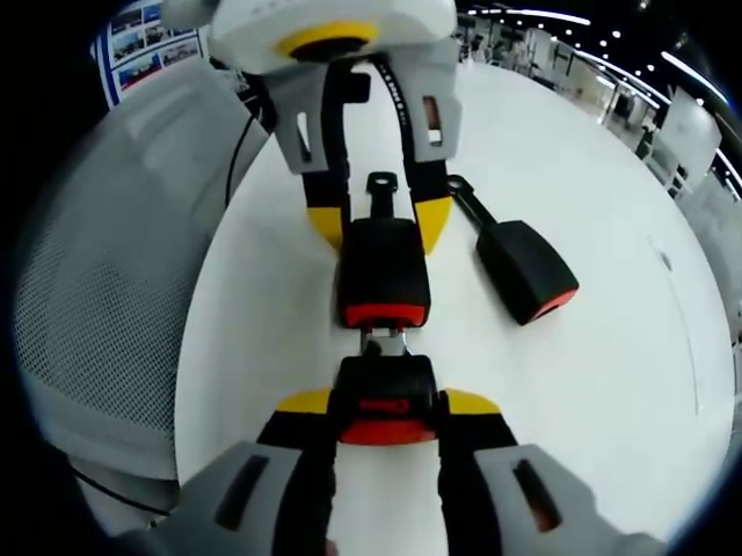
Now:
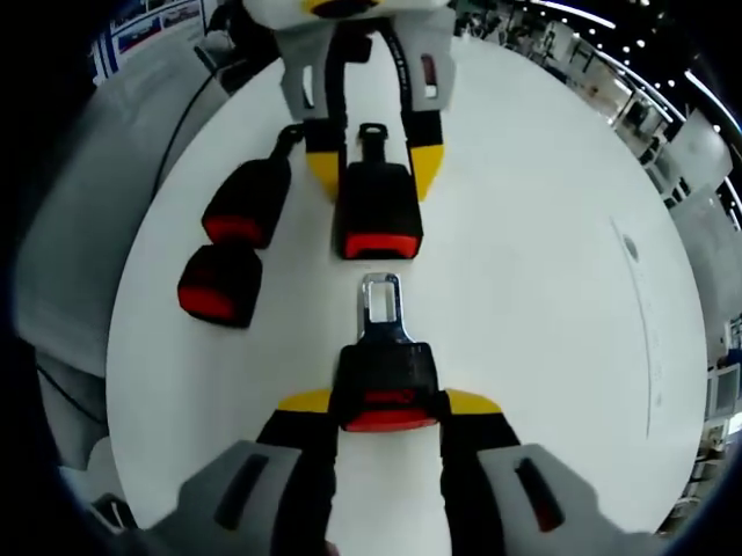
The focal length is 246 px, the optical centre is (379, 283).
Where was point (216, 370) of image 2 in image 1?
[386, 469]
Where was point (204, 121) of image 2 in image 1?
[247, 160]
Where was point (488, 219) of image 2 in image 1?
[583, 267]
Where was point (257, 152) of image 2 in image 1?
hidden
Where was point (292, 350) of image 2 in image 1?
hidden
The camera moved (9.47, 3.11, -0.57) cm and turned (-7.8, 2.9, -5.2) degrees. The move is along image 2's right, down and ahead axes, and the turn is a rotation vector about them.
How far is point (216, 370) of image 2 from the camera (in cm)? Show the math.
In image 1: (386, 469)
Lens distortion: too large to triangulate
Estimated depth ≈ 12.6 cm
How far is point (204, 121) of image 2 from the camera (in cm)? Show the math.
In image 1: (247, 160)
Lens distortion: too large to triangulate
Estimated depth ≈ 24.5 cm
